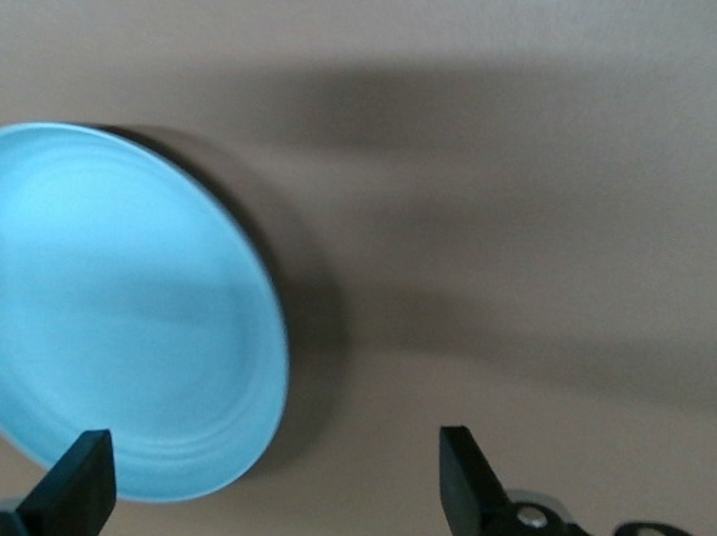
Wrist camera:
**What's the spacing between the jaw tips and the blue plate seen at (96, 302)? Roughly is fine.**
The gap is 6in.

